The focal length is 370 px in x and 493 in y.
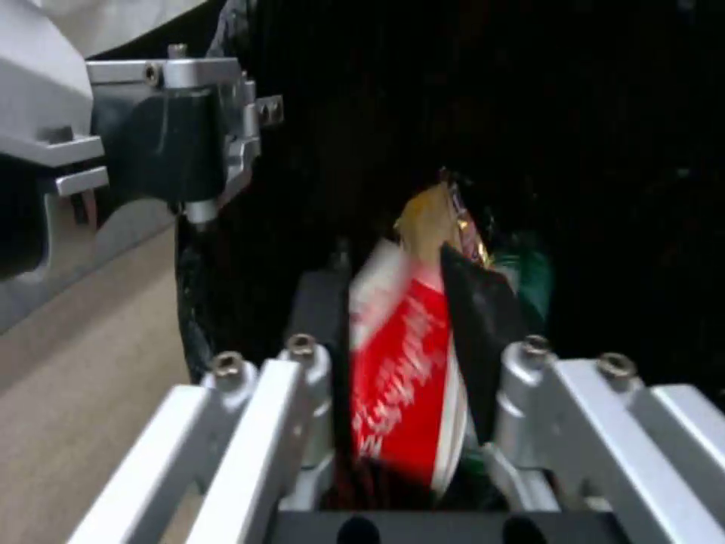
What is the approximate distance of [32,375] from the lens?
1.853 ft

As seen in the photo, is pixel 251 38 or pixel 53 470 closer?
pixel 251 38

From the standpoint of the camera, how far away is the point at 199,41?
1.829ft

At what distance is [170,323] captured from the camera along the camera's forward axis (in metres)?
0.60

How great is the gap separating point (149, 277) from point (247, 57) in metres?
0.57

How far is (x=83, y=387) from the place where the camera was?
54.8 centimetres

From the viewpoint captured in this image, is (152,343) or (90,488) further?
(152,343)

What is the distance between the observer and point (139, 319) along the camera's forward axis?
1.982 feet

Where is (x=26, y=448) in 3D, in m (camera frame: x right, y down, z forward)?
(-0.470, 0.183, 0.508)

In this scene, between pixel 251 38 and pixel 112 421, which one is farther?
pixel 112 421

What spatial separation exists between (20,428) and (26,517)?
0.357 feet

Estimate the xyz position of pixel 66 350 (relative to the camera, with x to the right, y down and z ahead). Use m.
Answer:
(-0.477, 0.092, 0.584)

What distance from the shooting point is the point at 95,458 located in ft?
1.62

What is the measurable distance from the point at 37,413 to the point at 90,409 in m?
0.08

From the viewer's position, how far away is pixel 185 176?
129mm

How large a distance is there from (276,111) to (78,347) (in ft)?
1.94

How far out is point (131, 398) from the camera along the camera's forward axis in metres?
0.53
